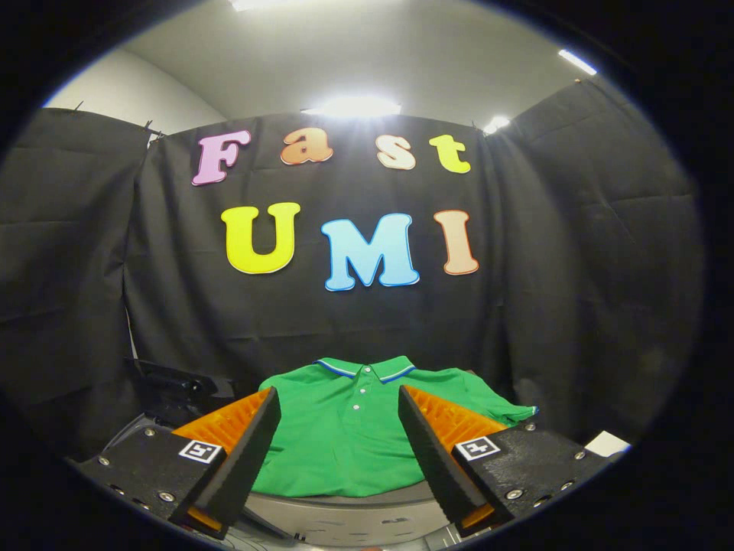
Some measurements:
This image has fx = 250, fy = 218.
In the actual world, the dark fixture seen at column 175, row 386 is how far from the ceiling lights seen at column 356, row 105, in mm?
About 3132 millimeters apart.

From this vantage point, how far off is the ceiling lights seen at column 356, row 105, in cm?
223.0 centimeters or so.

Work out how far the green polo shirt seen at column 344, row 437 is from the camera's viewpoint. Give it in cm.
It's about 22.9 centimeters away.

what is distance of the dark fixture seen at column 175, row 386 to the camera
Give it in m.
That's 0.365 meters.

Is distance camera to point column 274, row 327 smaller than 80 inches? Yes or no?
yes

